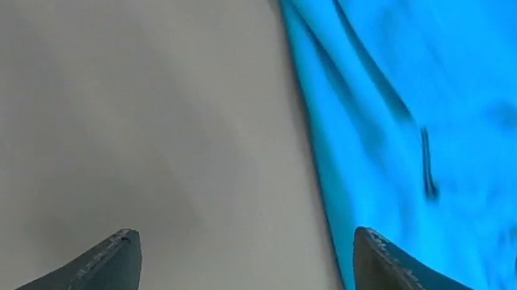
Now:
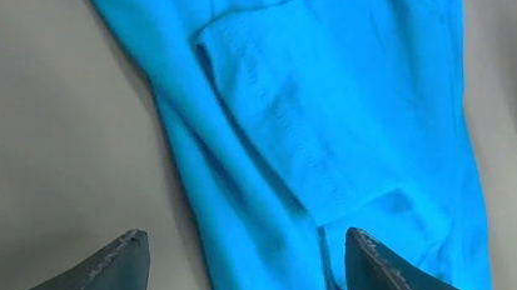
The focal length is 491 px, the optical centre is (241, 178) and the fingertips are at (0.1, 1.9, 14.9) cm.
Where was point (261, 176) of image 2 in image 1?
[367, 74]
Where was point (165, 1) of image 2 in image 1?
out of view
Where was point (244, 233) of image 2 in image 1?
[349, 123]
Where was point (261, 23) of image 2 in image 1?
out of view
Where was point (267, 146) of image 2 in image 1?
[374, 48]
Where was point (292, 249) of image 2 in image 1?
[393, 145]
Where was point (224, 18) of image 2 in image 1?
out of view
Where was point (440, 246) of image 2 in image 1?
out of view
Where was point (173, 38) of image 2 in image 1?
out of view
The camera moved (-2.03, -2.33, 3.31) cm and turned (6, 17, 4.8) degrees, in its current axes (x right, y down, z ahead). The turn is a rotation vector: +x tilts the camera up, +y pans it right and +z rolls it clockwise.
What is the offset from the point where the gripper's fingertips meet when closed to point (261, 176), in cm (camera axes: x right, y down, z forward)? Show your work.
Same point in image 1: (367, 74)
Lens distortion: small
With the camera's turn undone = (367, 74) rotated by (-6, -17, -4.8) degrees = (211, 125)
Disparity in y = 125 - 176 = -51 px
Pixels from centre = 125 - 178 = -53 px
Depth = (focal length × move down - pixels from centre × move ahead) / disparity = (491 × (-2.33) - (-53) × 3.31) / (-51) = (-1144.03 - (-175.43)) / (-51) = -968.6 / (-51) = 19.0 cm
Right of the camera = (x - centre x) × depth / focal length = (261 - 241) × 19.0 / 491 = 0.8 cm
Down from the camera = (y - centre y) × depth / focal length = (176 - 178) × 19.0 / 491 = -0.1 cm
From the fingertips = (right, down, depth) - fingertips = (0.8, -0.1, 19.0) - (0.1, 1.9, 14.9) = (0.7, -2.0, 4.1) cm
Would closing now pinch that exact spot? no
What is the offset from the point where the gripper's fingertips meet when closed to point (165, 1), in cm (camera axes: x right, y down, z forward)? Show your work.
Same point in image 1: out of view, so can't triangulate
Depth ≈ 16.4 cm
Right of the camera = (x - centre x) × depth / focal length = (165 - 241) × 16.4 / 491 = -2.5 cm
Down from the camera = (y - centre y) × depth / focal length = (1 - 178) × 16.4 / 491 = -5.9 cm
From the fingertips = (right, down, depth) - fingertips = (-2.5, -5.9, 16.4) - (0.1, 1.9, 14.9) = (-2.6, -7.8, 1.5) cm
Would closing now pinch that exact spot? no
